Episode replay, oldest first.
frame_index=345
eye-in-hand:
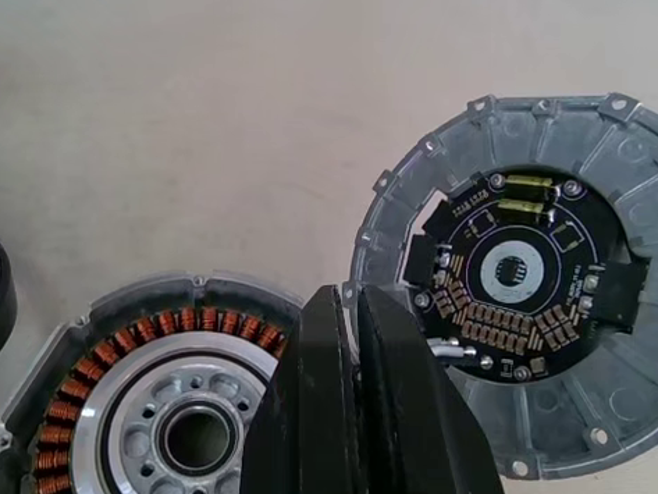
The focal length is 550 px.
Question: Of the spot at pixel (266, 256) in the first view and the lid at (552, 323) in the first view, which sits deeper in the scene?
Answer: the spot at pixel (266, 256) in the first view

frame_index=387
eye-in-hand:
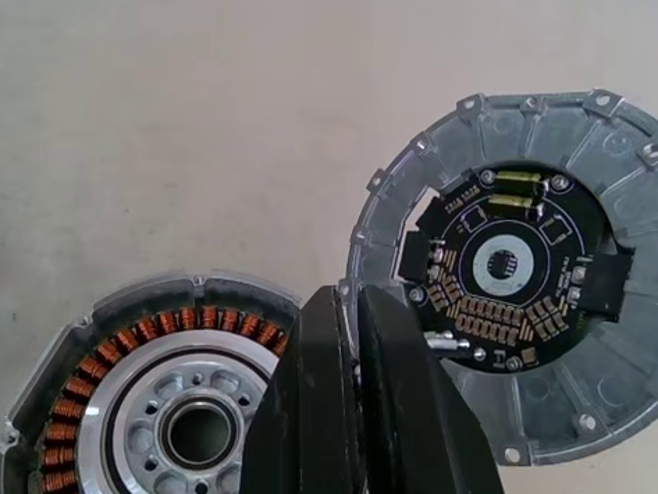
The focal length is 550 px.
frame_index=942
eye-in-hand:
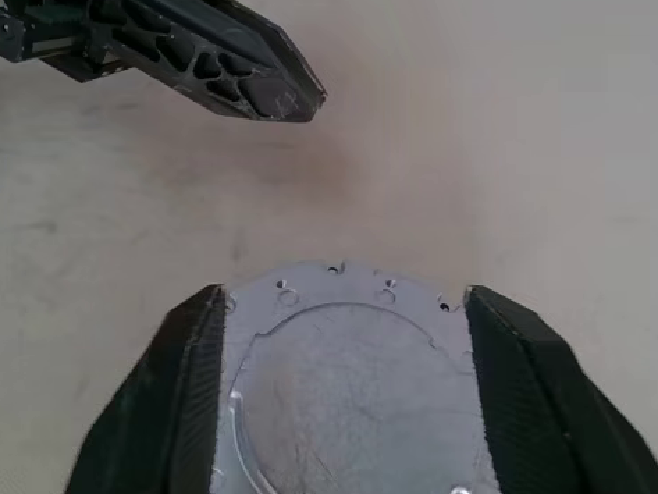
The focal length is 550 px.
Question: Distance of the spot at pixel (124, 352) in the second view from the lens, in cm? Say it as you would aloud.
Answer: fifteen centimetres

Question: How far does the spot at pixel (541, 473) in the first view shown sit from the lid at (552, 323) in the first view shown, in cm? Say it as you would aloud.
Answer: three centimetres

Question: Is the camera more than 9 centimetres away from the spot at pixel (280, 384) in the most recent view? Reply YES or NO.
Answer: YES

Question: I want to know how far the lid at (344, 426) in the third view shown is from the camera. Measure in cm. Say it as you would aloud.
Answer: twelve centimetres

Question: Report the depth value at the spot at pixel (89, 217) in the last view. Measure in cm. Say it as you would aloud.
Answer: twenty-two centimetres

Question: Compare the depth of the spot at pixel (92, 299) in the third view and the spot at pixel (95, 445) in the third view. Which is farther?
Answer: the spot at pixel (92, 299) in the third view

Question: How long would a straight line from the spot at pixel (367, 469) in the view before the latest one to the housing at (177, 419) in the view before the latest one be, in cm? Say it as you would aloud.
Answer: eight centimetres

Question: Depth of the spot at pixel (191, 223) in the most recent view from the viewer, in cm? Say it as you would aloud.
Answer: twenty-two centimetres

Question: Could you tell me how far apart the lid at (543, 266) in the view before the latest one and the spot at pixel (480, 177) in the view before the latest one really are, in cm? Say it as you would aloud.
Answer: three centimetres

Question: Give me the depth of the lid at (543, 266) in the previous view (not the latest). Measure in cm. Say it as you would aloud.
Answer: thirteen centimetres

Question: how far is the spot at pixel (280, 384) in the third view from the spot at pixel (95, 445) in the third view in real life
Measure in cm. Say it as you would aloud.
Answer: six centimetres

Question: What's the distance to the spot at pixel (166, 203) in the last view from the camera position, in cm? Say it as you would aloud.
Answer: twenty-two centimetres

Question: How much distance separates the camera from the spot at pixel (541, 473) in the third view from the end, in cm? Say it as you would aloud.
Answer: eleven centimetres

